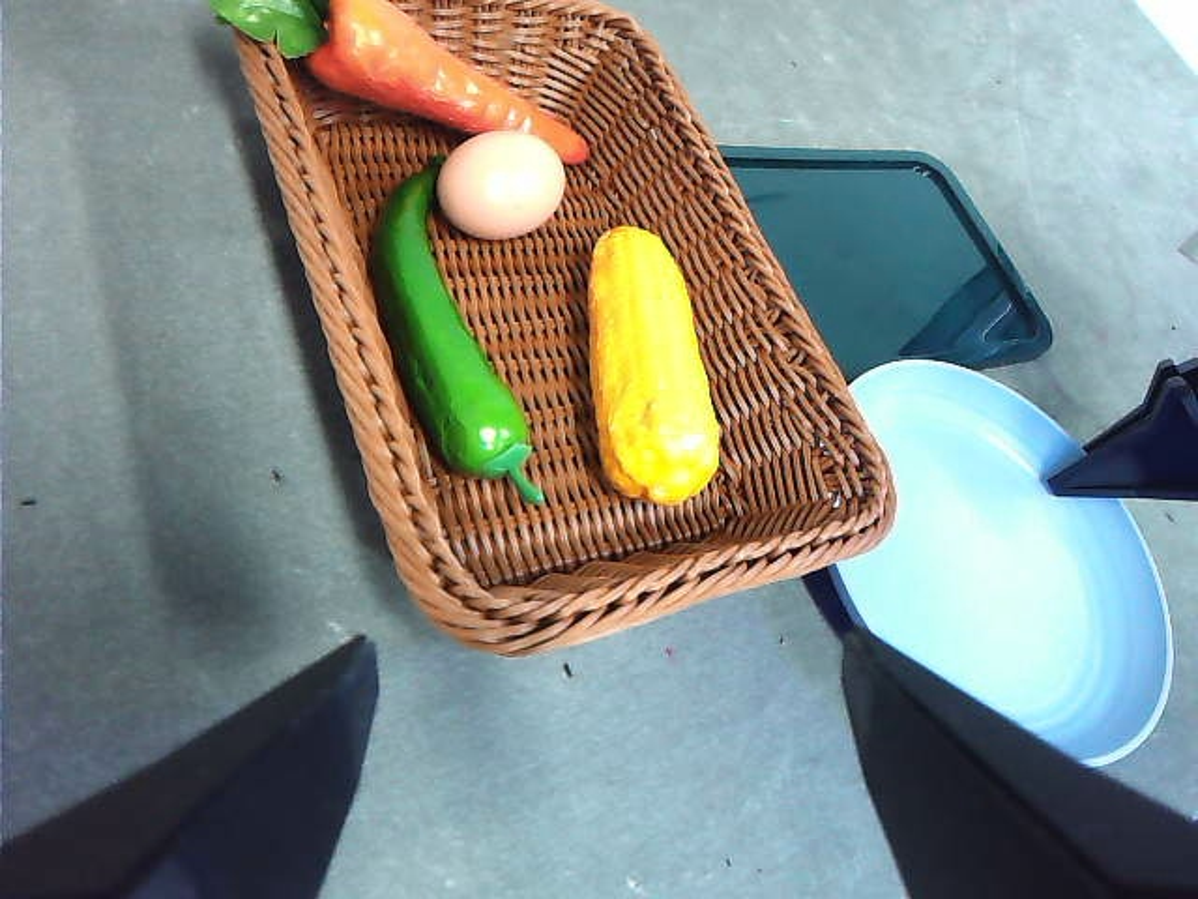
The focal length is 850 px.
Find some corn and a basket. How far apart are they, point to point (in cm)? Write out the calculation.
Corn: at (650, 362), depth: about 32.3 cm
Basket: at (467, 581), depth: about 24.4 cm
Offset in the image plane: about 9.1 cm
Depth offset = 32.3 - 24.4 = 7.9 cm
Straight-line distance = sqrt(offset in the image plane^2 + depth offset^2) = sqrt(9.1^2 + 7.9^2) = 12.1 cm
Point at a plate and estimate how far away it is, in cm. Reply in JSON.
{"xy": [994, 560], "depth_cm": 42.7}
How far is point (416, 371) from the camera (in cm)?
31.2
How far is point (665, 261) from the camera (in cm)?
36.3
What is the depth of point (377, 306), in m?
0.332
